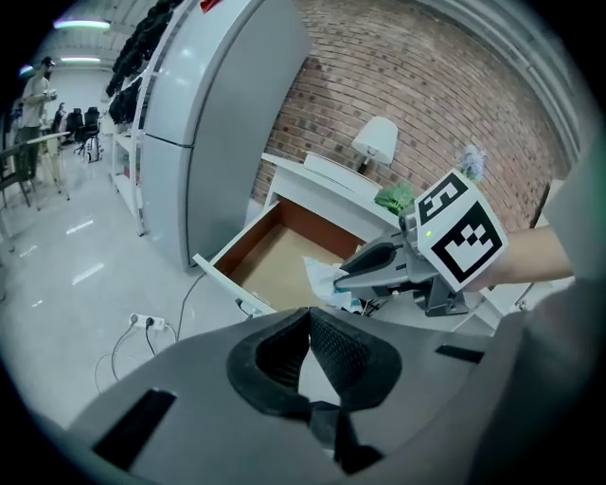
Prompt: Who's closer to the camera, pixel (x=255, y=120) or the tall grey cabinet near (x=219, y=132)?
Response: the tall grey cabinet near (x=219, y=132)

Prompt: Tell me which of pixel (x=300, y=242) and pixel (x=437, y=261) sits nearer to the lens.
Response: pixel (x=437, y=261)

Prompt: Is pixel (x=364, y=272) nearer to the camera than pixel (x=307, y=206), or the other way round?
Response: pixel (x=364, y=272)

Prompt: What is the distance between pixel (x=300, y=242) and the tall grey cabinet near (x=219, y=132), measured point to point?
Response: 0.572 metres

Prompt: Taking pixel (x=348, y=195) as the closer one, how much farther is pixel (x=347, y=152)?
Response: 0.462 metres

Prompt: How far is it from pixel (x=364, y=272) over to pixel (x=307, y=206)?
Response: 0.258 metres

